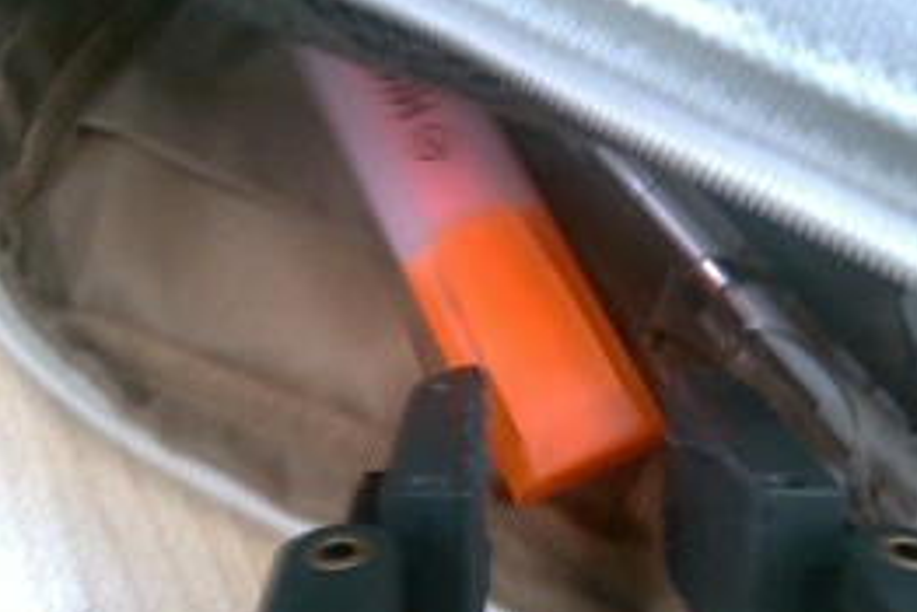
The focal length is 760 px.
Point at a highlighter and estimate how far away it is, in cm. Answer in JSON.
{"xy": [498, 285], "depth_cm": 9.6}
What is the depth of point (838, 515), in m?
0.070
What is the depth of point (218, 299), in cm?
12.7
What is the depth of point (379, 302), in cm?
12.7
